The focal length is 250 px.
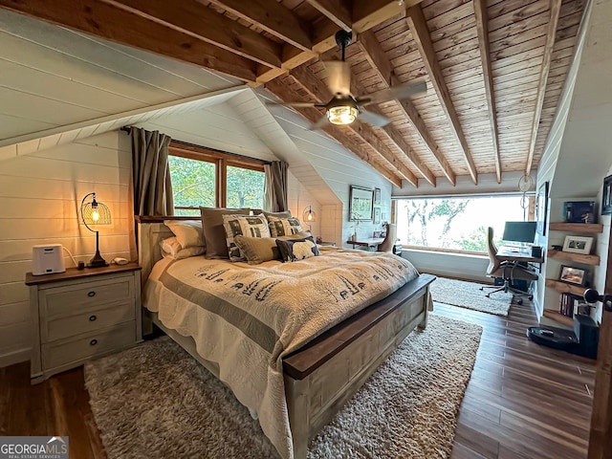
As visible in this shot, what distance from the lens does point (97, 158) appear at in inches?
97.8

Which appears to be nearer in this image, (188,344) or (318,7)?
(318,7)

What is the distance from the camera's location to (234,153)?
3650 millimetres

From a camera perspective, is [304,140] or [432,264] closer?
[304,140]

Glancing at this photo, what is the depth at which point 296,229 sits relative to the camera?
10.3ft

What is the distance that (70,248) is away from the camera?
7.79ft

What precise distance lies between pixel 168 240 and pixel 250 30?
217cm

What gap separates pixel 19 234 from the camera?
83.5 inches

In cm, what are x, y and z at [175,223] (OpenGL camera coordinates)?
(-141, 7, -271)

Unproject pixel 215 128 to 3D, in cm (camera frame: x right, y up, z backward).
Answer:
(-123, 137, -339)

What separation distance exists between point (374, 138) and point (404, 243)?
3410 mm

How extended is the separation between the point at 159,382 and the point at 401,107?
12.2ft

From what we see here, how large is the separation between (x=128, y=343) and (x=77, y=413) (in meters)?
0.78

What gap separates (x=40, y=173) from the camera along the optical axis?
219cm

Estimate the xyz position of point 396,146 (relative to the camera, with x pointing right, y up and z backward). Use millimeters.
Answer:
(1528, 1398, -4230)

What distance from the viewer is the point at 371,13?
1827 millimetres

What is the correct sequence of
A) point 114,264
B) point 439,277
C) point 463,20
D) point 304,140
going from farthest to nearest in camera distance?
1. point 439,277
2. point 304,140
3. point 114,264
4. point 463,20

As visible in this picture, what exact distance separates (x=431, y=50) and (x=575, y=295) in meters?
3.05

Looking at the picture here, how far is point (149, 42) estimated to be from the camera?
1932mm

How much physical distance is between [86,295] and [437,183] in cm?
612

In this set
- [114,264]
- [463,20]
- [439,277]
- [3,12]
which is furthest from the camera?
[439,277]

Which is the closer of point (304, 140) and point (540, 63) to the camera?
point (540, 63)

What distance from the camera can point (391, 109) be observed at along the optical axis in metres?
3.49
